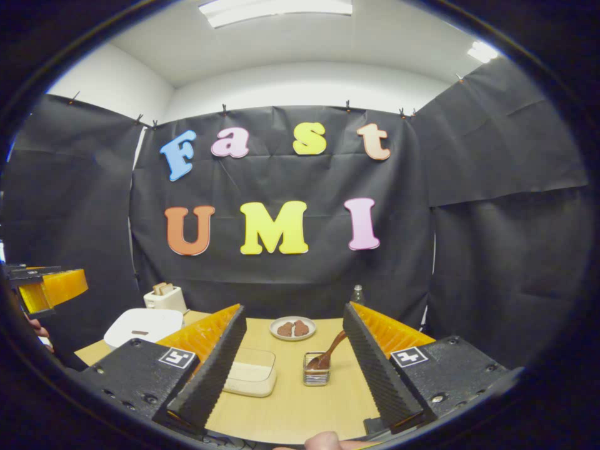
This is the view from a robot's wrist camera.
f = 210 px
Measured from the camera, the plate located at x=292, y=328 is 75.9 centimetres away.
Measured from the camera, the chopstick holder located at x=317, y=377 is 37.2 centimetres away.
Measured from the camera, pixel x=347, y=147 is 112.3 centimetres away.
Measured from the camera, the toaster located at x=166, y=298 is 68.8 centimetres away.
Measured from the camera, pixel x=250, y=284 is 98.0 centimetres away.
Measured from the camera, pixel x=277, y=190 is 107.7 centimetres away.
